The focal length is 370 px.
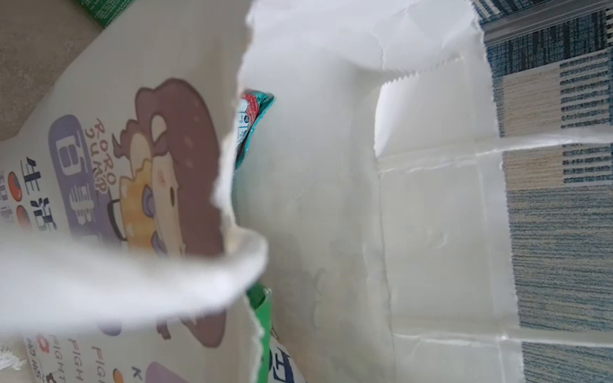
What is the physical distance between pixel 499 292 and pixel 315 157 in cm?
11.6

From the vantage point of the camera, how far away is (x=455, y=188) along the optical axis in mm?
205

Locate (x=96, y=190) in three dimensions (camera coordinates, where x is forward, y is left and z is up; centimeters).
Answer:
(12.3, 7.8, 0.0)

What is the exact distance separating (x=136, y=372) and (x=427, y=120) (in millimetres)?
171

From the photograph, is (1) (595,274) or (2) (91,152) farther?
(1) (595,274)

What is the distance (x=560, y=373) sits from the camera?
74.0 cm

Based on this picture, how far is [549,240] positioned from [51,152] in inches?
32.73

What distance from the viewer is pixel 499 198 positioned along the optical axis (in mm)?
207

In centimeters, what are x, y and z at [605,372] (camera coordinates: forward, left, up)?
(70.6, -47.2, -27.9)

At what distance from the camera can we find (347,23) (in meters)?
0.160

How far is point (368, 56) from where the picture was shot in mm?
191

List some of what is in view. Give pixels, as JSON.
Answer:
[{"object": "bag", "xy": [432, 263]}]

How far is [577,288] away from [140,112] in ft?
2.722

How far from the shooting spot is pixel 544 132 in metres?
0.792

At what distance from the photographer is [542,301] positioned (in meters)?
0.766

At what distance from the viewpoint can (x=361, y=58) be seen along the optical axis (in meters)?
0.194

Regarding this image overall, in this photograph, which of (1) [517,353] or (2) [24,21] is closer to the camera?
(1) [517,353]

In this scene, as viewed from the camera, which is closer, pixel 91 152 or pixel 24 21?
pixel 91 152
